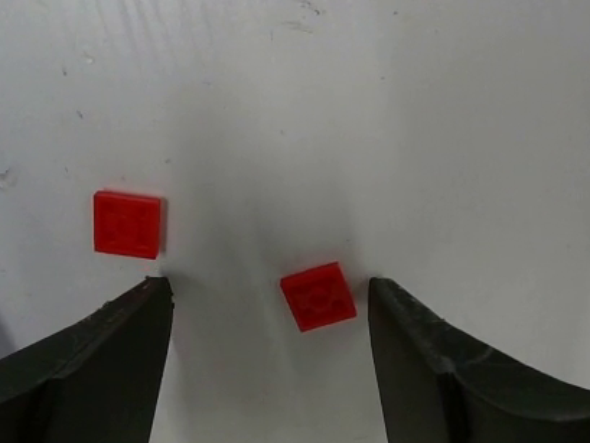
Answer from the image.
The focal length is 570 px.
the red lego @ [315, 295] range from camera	5.8 inches.
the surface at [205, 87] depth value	5.1 inches.
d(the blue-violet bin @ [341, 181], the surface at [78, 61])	Blue-violet bin not visible.
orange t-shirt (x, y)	No orange t-shirt in this image.
